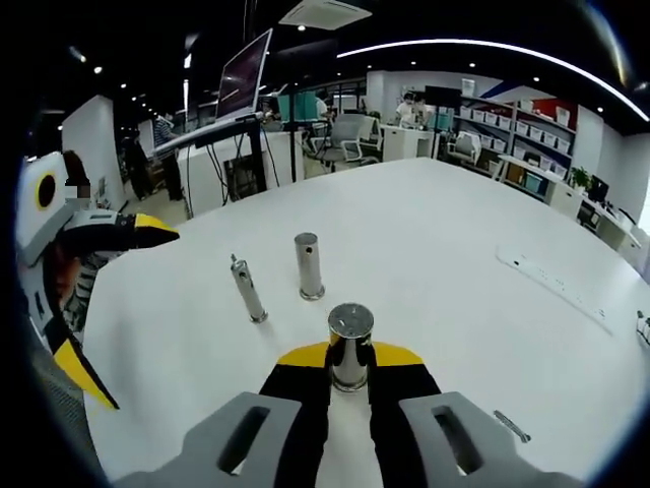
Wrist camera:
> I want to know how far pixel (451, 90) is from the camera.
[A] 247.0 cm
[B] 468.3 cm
A
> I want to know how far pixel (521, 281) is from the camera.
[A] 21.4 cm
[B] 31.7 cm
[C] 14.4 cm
A
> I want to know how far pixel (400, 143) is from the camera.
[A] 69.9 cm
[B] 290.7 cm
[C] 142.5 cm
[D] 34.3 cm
B
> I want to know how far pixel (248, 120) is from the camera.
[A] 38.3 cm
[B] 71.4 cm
A
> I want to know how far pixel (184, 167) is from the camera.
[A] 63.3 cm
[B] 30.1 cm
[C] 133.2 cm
C
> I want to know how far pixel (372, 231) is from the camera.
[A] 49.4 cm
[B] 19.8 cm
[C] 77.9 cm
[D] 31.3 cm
D
